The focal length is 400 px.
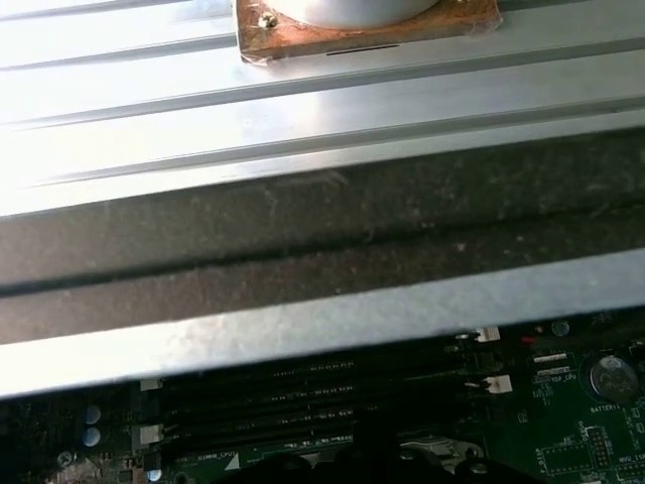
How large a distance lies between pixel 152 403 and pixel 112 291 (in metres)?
0.148

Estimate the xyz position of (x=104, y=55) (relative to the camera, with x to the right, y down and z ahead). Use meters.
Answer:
(-0.136, -0.118, 0.247)

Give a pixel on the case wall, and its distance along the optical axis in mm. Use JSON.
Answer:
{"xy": [323, 243], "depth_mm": 40}

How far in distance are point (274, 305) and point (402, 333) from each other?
0.013 meters

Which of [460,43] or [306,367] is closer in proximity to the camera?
[306,367]

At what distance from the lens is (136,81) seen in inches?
9.55

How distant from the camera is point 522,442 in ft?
0.564

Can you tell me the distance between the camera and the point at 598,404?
0.574ft

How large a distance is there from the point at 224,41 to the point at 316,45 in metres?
0.059

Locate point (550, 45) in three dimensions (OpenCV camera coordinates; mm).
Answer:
(139, -122, 242)

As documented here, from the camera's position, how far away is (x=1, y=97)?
241 mm

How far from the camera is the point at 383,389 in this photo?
176 mm

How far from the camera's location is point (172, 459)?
0.172 meters

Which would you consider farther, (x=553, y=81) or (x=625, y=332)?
(x=553, y=81)

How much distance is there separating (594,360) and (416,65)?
18.4 centimetres

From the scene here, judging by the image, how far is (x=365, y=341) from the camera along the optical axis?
3.9 centimetres

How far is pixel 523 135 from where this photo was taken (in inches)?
9.07
